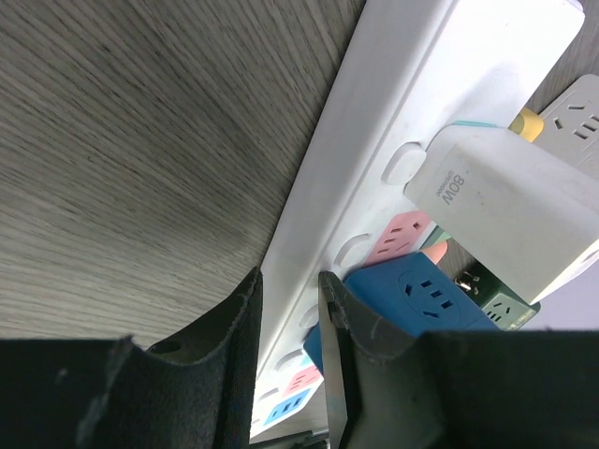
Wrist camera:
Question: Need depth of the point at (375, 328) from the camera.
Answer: About 8.3 cm from the camera.

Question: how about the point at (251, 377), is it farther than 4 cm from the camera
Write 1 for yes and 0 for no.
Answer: 1

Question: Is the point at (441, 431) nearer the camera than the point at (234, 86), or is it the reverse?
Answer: the point at (441, 431)

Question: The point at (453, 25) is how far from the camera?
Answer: 9.2 cm or so.

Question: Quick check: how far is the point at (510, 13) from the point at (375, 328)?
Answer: 9.3 cm

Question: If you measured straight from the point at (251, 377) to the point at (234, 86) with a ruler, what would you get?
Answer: They're about 8.2 cm apart.

